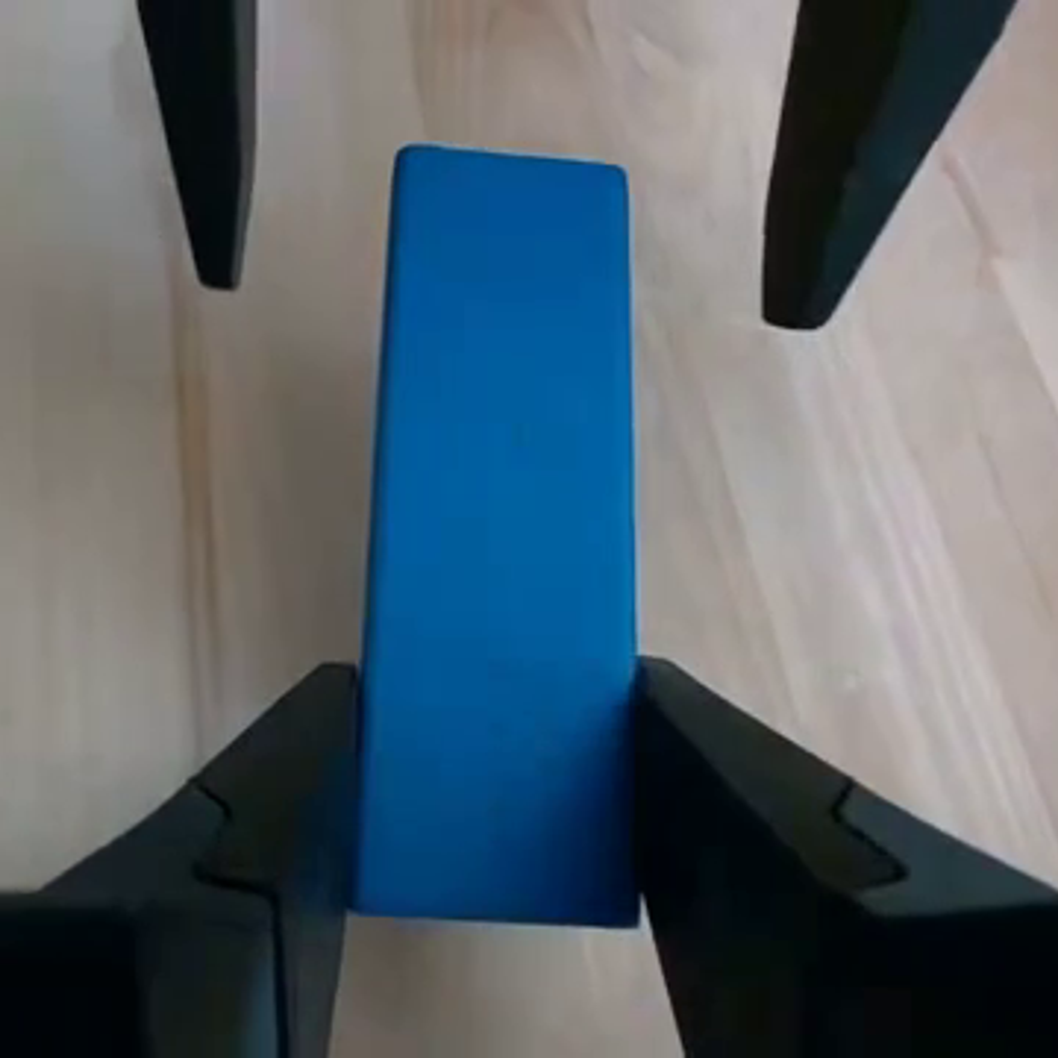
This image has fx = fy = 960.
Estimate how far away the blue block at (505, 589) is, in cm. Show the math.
Actual size ≈ 8.7 cm
Endpoints: (496, 919), (517, 158)
Size in pixels = √((517 - 496)² + (919 - 158)²) = 761 px
Depth = focal length × actual size / size in pixels = 960 × 8.7 / 761 = 11.0 cm
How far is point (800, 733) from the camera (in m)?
0.157
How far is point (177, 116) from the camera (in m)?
0.106
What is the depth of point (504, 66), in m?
0.204
